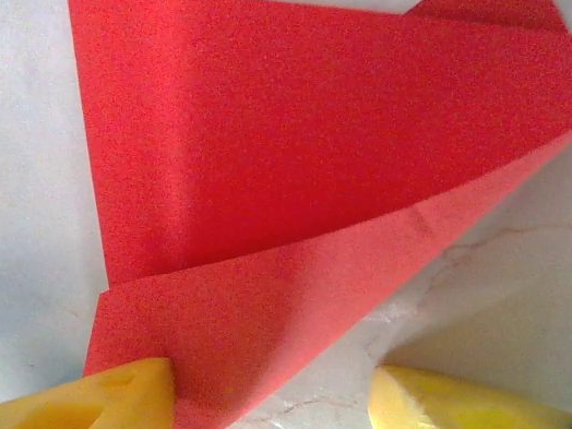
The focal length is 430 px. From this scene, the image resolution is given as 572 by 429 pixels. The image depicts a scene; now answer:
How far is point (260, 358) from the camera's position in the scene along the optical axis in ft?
0.302

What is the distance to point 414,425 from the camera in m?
0.073

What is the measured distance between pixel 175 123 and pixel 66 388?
0.172 ft

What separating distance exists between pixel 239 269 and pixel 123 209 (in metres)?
0.033

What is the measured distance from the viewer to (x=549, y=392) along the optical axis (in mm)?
73

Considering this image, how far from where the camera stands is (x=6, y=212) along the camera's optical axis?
134mm

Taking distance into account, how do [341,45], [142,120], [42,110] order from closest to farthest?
[341,45] → [142,120] → [42,110]

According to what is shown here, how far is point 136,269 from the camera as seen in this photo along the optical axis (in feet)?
0.340

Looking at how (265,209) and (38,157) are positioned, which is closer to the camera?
(265,209)

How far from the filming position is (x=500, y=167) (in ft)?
0.204

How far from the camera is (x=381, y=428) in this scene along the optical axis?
3.61 inches

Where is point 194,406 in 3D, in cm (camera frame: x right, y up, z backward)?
(-2.2, -4.7, -10.2)

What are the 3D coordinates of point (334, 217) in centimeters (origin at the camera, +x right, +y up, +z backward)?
(0.8, -0.1, -7.5)

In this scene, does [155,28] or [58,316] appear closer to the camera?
[155,28]

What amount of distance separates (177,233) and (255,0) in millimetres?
48

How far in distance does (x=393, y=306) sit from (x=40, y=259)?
0.368 feet

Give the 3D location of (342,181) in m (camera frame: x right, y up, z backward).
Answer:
(0.009, 0.005, -0.072)

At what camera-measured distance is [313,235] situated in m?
0.078

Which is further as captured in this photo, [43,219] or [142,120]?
[43,219]

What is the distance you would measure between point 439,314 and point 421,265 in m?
0.012

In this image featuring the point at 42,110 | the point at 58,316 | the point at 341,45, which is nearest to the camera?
the point at 341,45

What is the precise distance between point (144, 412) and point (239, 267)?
1.24 inches

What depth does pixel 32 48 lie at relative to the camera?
101mm
